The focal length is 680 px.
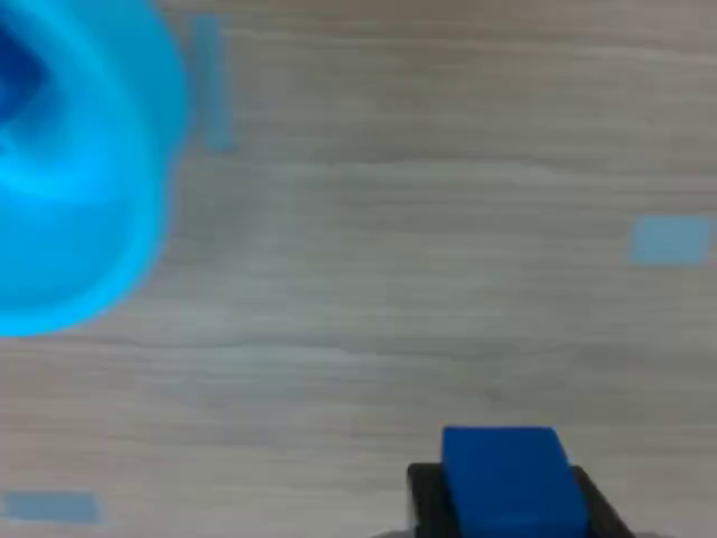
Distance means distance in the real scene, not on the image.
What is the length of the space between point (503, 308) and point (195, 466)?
155mm

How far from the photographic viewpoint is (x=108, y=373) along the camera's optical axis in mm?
284

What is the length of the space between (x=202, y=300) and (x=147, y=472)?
9.9 cm

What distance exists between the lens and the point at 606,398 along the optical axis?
28.3 cm

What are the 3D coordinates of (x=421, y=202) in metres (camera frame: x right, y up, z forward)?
(0.023, 0.024, 0.241)

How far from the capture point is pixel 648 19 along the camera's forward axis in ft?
0.685

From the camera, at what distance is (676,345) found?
0.269 metres

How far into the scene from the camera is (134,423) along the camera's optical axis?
297mm

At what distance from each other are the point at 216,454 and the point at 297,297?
0.092 metres

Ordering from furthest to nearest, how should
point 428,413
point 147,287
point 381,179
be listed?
point 428,413 → point 147,287 → point 381,179

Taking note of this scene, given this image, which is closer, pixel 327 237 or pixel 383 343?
pixel 327 237

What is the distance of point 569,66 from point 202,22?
0.115 metres

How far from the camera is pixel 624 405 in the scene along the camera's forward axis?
0.935 ft

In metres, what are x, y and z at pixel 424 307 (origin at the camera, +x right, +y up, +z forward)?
(0.026, -0.014, 0.263)

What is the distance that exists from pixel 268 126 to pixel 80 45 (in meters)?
0.089

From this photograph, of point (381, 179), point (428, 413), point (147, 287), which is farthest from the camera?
point (428, 413)

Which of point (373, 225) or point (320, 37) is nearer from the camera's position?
point (320, 37)

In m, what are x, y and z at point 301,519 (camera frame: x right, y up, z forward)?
(-0.026, -0.117, 0.325)

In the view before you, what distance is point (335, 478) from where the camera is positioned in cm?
31.1

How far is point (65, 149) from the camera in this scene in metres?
0.229

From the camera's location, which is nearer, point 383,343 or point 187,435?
point 383,343

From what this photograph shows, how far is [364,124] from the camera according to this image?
22.7 centimetres

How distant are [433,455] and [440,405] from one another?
0.029m
